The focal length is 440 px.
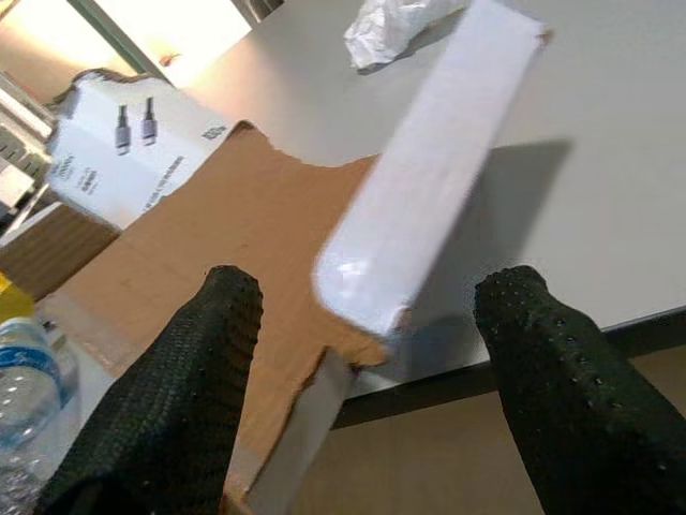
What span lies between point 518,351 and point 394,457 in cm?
4.7

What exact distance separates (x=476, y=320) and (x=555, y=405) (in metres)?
0.038

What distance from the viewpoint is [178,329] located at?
73 millimetres

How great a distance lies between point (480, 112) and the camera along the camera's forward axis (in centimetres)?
10.6

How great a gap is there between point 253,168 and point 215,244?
4.3 centimetres

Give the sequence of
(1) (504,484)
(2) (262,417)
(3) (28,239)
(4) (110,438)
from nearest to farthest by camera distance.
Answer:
(4) (110,438) → (1) (504,484) → (2) (262,417) → (3) (28,239)

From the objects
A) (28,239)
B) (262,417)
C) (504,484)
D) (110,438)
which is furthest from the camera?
(28,239)

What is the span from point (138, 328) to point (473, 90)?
0.474 feet

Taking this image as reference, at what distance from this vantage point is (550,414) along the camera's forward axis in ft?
0.223

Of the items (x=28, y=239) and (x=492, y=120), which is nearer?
(x=492, y=120)

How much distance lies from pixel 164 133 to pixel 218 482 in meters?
0.212

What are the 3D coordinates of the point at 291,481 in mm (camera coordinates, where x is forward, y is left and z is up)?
(105, 12, -56)

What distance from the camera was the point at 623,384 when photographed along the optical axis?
0.060 meters

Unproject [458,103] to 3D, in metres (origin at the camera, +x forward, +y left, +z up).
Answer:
(0.107, -0.029, 0.037)

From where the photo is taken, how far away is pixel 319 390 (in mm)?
110

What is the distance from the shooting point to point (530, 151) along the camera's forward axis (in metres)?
0.140

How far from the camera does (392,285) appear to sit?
0.290 ft

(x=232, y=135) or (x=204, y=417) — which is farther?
(x=232, y=135)

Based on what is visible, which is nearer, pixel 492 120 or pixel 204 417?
pixel 204 417

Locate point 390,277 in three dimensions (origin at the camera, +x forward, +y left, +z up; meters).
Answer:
(0.090, -0.010, -0.005)

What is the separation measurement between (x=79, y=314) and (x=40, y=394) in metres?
0.085

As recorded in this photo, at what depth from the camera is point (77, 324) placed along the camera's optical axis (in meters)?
0.176

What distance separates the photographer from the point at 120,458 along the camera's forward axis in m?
0.053
